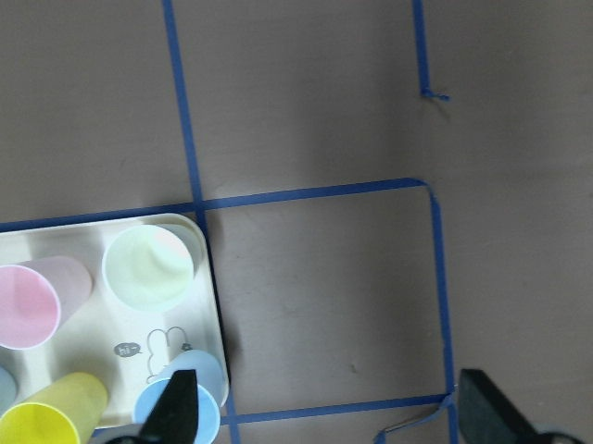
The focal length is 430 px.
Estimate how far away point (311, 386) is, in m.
0.466
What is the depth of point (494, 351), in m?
0.461
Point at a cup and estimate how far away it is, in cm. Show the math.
Location: (28, 310)
Opposite edges: (45, 258), (45, 340)
Size in the image = 340 - 258 = 82 px
Actual size ≈ 7.4 cm
Depth = focal length × actual size / size in the image = 430 × 7.4 / 82 = 38.8 cm
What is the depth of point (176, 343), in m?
0.459
